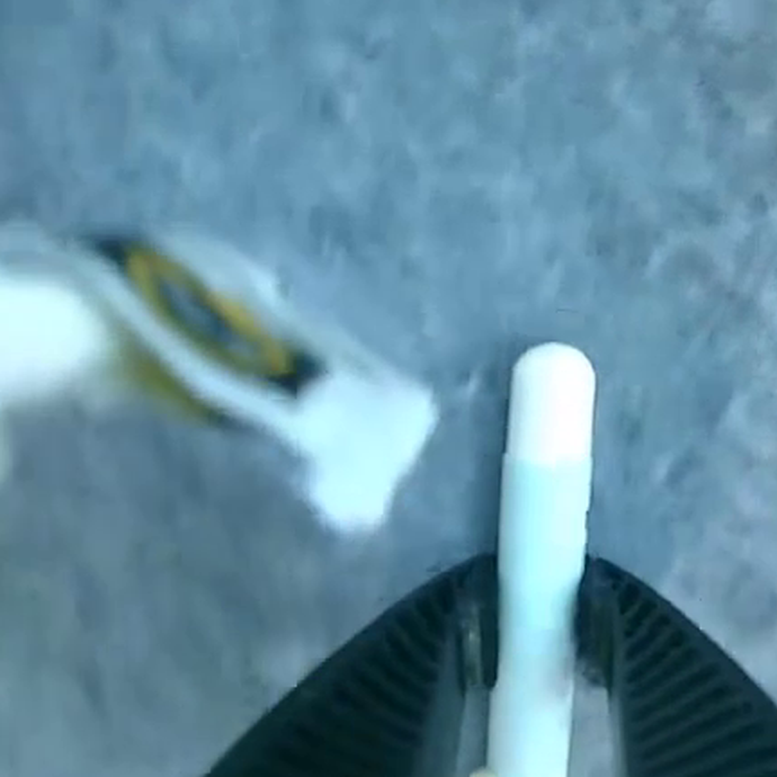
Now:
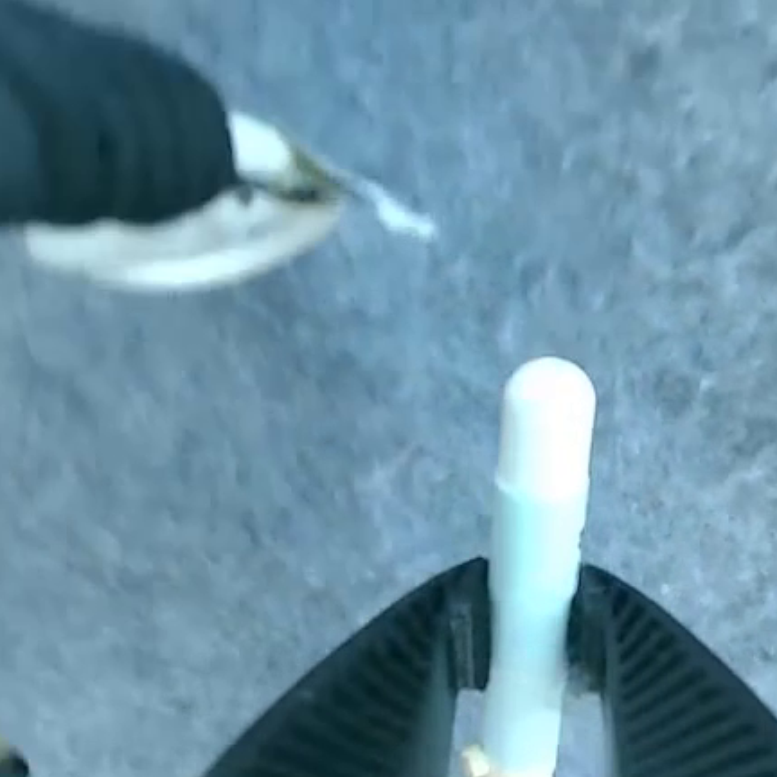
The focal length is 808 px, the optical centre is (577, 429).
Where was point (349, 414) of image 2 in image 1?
[251, 568]
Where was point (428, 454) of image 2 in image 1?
hidden
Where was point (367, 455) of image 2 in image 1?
[271, 631]
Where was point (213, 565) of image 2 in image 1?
[21, 744]
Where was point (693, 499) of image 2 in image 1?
hidden
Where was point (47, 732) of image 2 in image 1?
out of view
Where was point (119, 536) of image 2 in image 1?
out of view
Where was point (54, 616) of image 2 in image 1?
out of view
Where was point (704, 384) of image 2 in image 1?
out of view
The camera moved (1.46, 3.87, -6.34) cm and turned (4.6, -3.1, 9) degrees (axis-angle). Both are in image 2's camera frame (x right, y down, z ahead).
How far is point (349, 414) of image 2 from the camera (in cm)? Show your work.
In image 1: (251, 568)
Lens distortion: small
Corrected for the turn = (251, 568) rotated by (-4.6, 3.1, -9) degrees = (325, 679)
Parallax in y = 679 - 414 = 265 px
Pixels from centre = 679 - 429 = 250 px
Depth = (focal length * move down - pixels from centre * move ahead) / parallax = (808 * 3.87 - 250 * (-6.34)) / 265 = (3126.96 - (-1585)) / 265 = 4711.96 / 265 = 17.8 cm
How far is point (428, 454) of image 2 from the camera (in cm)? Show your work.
In image 1: hidden, so can't triangulate
Estimated depth ≈ 17.9 cm
